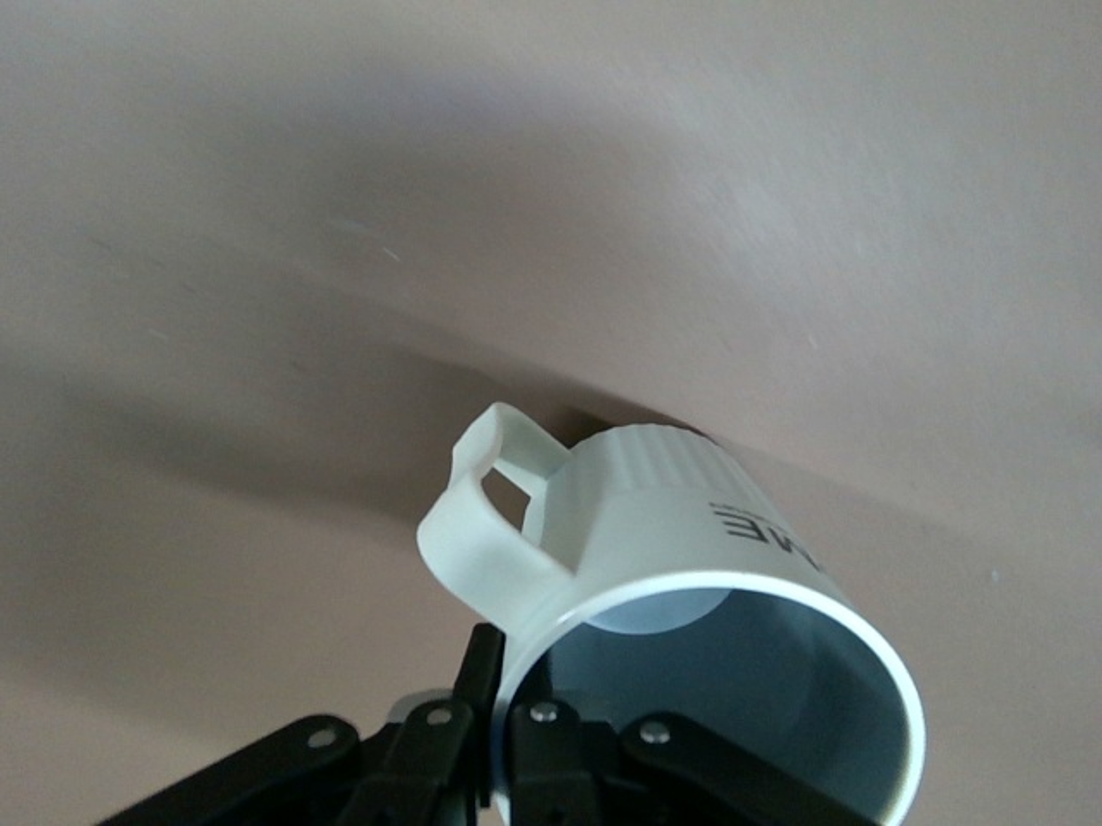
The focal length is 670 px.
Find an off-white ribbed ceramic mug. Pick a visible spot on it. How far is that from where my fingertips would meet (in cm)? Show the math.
Where the fingertips would meet: pixel (511, 658), depth: about 16.4 cm
Off-white ribbed ceramic mug: pixel (694, 637), depth: about 21.5 cm
Forward = object depth - fingertip depth = 21.5 - 16.4 = 5.1 cm
Right of the fingertips: about 5.6 cm
Down from the fingertips: about 1.2 cm
Distance = sqrt(forward^2 + right^2 + down^2) = sqrt(5.1^2 + 5.6^2 + 1.2^2) = 7.7 cm
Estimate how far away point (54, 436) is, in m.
0.219
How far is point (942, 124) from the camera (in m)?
0.173
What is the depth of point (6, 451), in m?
0.222
